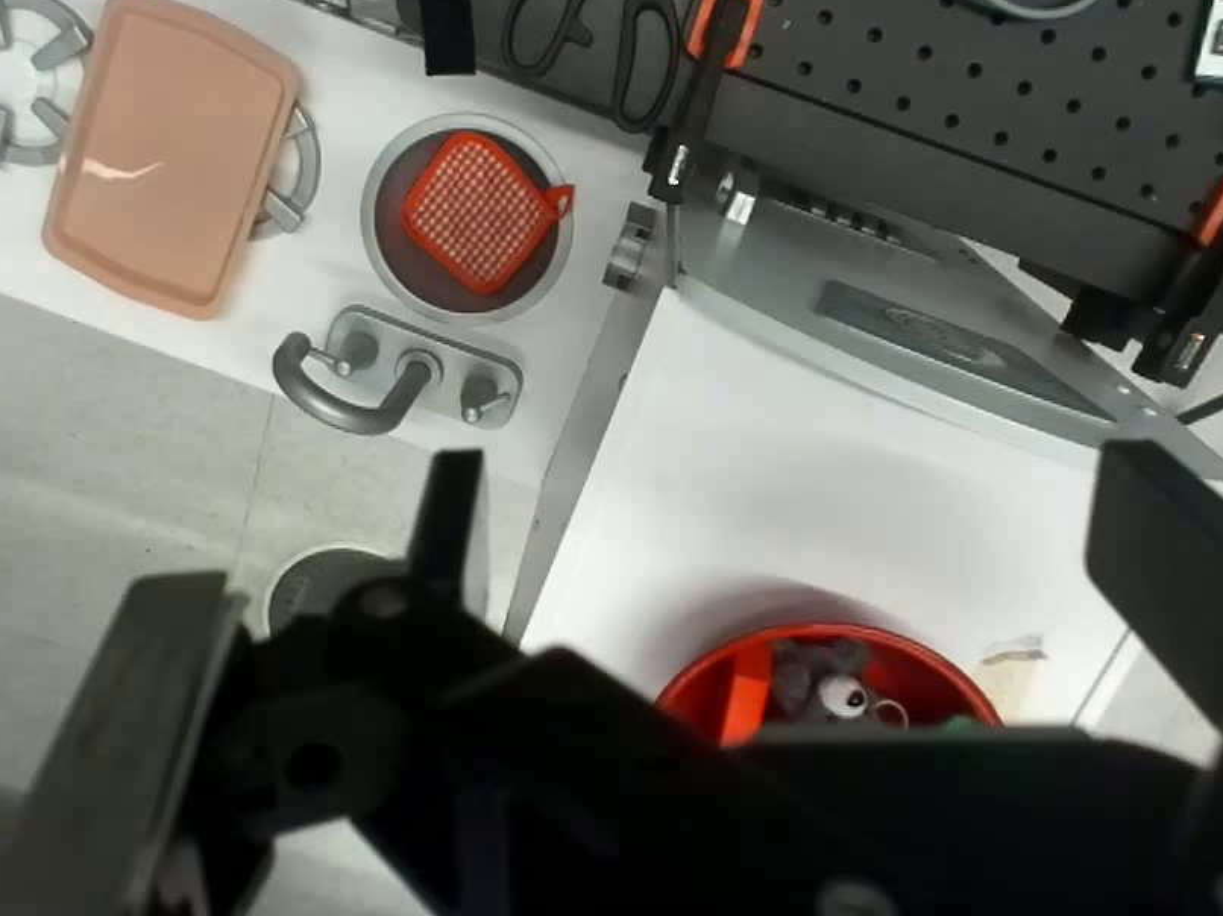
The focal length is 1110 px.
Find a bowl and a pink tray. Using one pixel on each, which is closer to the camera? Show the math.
Bowl: pixel (823, 631), depth: about 45.1 cm
Pink tray: pixel (172, 150), depth: about 84.1 cm
Compare the depths: 45.1 < 84.1
Closer: bowl
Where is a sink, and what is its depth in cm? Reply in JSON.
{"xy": [436, 282], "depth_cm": 88.6}
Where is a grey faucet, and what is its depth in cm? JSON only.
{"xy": [355, 417], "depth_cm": 76.1}
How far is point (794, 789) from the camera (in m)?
0.08
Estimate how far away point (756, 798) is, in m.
0.08
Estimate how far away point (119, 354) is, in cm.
143.8
